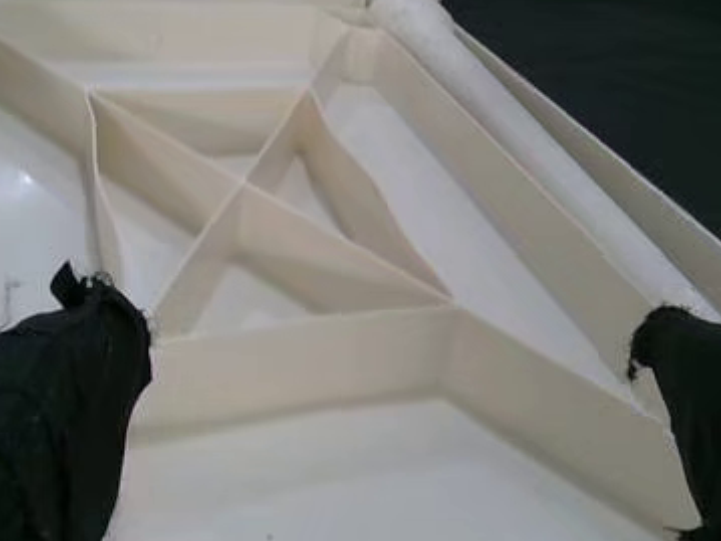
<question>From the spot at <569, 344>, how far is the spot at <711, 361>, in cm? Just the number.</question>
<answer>20</answer>
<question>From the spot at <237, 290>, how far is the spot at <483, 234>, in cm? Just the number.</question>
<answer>11</answer>
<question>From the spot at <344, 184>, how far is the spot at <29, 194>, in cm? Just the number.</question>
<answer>13</answer>
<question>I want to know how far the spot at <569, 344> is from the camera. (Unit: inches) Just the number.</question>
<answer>11</answer>
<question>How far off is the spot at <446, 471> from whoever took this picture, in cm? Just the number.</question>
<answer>25</answer>
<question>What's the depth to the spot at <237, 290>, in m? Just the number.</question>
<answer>0.30</answer>
